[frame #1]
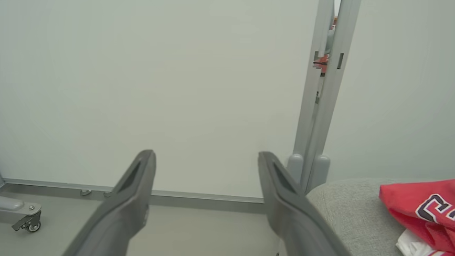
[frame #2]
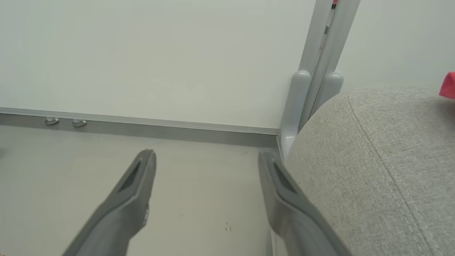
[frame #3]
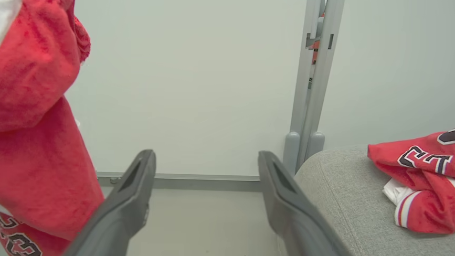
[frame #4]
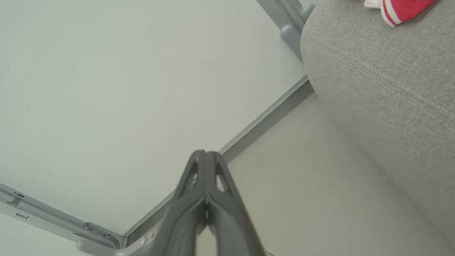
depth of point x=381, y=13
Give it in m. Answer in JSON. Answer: {"value_m": 0.287}
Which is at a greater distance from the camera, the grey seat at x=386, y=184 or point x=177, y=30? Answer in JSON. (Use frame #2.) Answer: {"value": "point x=177, y=30"}
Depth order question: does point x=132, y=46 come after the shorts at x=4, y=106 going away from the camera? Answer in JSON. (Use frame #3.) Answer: {"value": true}
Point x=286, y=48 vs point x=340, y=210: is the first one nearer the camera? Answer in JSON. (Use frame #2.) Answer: {"value": false}
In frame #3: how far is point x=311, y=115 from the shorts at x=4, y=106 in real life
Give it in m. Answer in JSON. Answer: {"value_m": 0.689}
